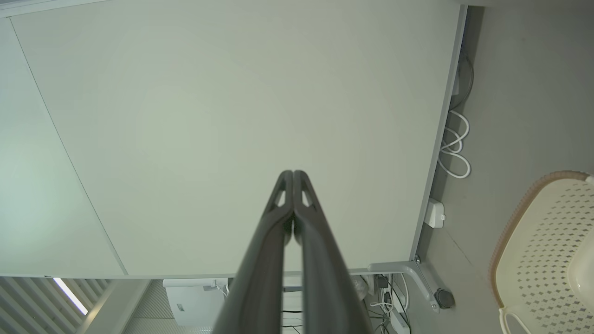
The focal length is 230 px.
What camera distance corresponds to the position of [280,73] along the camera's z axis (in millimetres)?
587

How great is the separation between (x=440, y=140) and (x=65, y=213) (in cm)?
129.1

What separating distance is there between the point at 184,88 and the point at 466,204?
87.4 cm

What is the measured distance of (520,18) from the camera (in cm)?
45.4

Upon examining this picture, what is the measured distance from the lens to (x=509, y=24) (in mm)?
483

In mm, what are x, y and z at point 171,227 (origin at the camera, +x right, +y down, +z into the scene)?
(-442, 221, 802)

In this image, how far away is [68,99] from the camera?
1.958ft

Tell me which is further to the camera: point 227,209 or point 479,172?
point 227,209

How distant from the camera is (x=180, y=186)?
729mm

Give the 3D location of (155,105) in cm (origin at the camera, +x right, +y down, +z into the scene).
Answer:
(-38.5, -16.5, 61.4)

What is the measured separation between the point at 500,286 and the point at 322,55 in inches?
24.01

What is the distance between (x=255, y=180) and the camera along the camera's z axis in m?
0.725

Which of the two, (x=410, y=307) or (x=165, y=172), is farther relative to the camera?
(x=410, y=307)

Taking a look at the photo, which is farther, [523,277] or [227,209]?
[227,209]

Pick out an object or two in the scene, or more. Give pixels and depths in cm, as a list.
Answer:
- basket (543,260): 37.7 cm

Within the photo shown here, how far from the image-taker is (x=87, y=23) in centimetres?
52.1

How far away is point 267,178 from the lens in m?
0.723

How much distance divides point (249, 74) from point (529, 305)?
74.8cm
